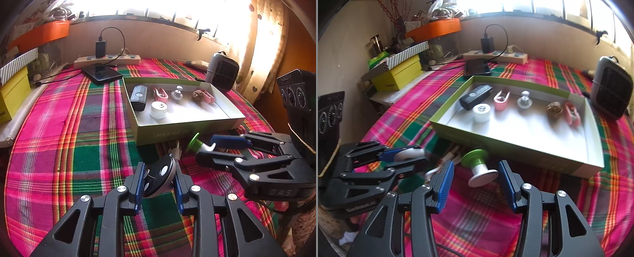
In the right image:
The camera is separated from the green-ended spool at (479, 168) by 0.121 meters.
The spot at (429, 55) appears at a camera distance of 0.484 meters.
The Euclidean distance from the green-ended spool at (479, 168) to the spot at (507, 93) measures 0.156 meters.
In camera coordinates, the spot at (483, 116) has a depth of 0.183 meters.
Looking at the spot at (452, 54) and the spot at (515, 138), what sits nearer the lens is the spot at (515, 138).
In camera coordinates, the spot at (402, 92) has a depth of 0.350 meters.
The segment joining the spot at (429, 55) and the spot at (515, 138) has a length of 0.578 meters.
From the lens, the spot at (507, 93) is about 0.215 meters away.
